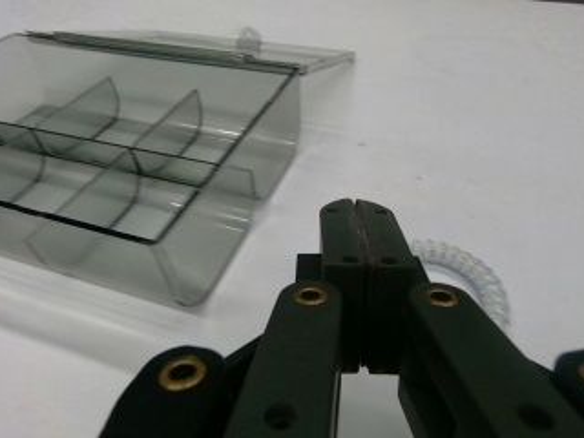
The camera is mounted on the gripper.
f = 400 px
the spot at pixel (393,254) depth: 7.8 cm
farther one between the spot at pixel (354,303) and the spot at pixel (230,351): the spot at pixel (230,351)
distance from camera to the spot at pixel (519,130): 22.4 cm
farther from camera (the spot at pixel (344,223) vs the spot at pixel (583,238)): the spot at pixel (583,238)
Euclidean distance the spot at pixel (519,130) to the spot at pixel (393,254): 19.4 cm
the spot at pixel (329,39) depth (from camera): 33.5 cm
